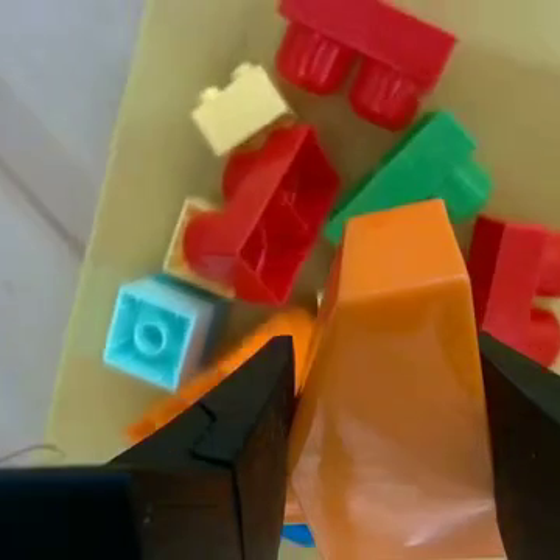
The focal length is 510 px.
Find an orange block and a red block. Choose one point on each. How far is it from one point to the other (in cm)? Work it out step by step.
Orange block: at (389, 433), depth ≈ 8.9 cm
Red block: at (251, 240), depth ≈ 17.4 cm
Gap across the image ≈ 5.6 cm
Depth gap = 17.4 − 8.9 = 8.5 cm
Straight-line distance = √(gap across the image² + depth gap²) = √(5.6² + 8.5²) = 10.2 cm
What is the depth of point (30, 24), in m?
0.22
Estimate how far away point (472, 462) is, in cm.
9.0
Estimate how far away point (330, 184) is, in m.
0.21
